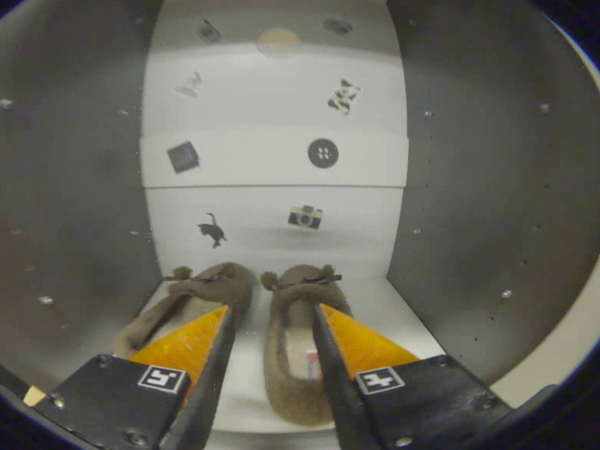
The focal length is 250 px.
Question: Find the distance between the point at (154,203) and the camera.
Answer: The point at (154,203) sits about 29.2 cm away.

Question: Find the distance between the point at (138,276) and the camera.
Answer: The point at (138,276) sits about 25.8 cm away.

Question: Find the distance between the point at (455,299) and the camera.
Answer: The point at (455,299) sits about 20.8 cm away.

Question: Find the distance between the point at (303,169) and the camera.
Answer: The point at (303,169) sits about 30.2 cm away.

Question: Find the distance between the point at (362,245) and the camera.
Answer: The point at (362,245) sits about 34.8 cm away.

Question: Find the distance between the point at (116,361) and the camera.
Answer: The point at (116,361) sits about 6.5 cm away.

